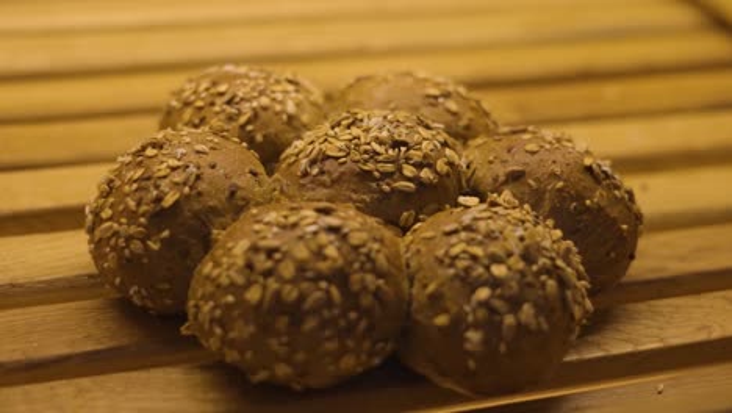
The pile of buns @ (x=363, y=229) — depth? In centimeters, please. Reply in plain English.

Measured from the camera, the pile of buns @ (x=363, y=229) is 55 centimeters away.

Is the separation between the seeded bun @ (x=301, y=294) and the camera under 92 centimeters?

Yes.

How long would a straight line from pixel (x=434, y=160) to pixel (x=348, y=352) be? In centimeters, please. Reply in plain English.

The segment joining pixel (x=434, y=160) and pixel (x=348, y=352) has a length of 9 centimeters.

